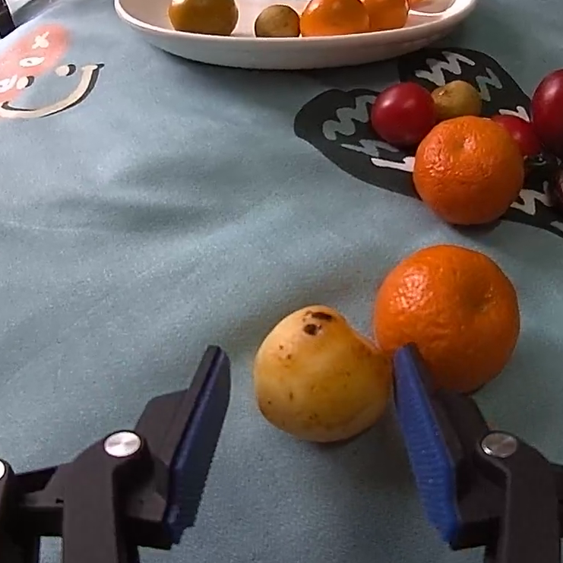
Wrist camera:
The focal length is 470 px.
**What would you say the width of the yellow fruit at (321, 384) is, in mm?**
36 millimetres.

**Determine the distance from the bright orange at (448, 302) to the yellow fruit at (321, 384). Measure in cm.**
4.1 centimetres.

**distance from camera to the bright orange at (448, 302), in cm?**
12.1 centimetres.

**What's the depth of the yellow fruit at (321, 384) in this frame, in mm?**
109 millimetres.

